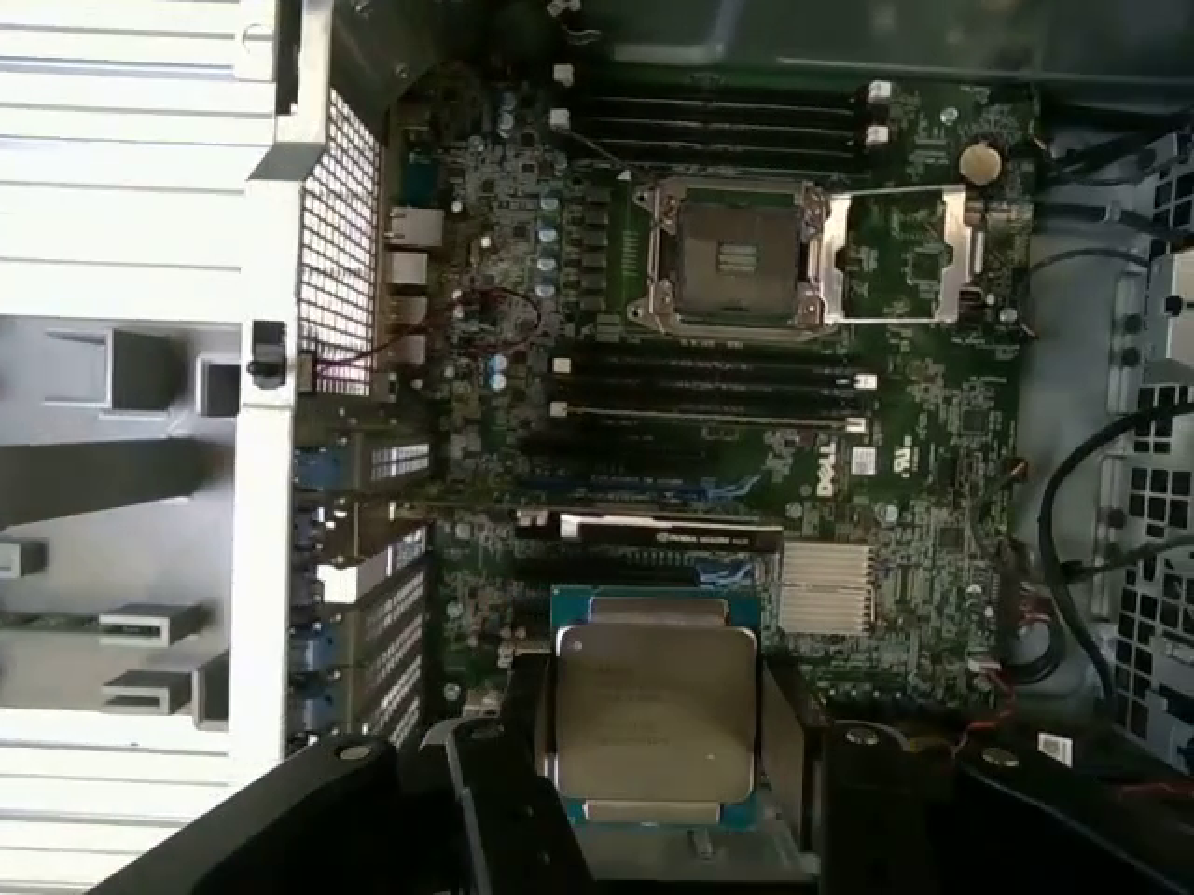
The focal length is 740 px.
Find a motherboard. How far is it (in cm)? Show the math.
Pixel: (722, 334)
Edges: (415, 391), (1015, 391)
Apparent size = 1015 - 415 = 600 px
Actual size ≈ 29.5 cm
Depth = focal length · actual size / apparent size = 740 · 29.5 / 600 = 36.4 cm
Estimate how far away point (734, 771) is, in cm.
15.7
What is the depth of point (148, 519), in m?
0.383
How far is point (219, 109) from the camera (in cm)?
37.8
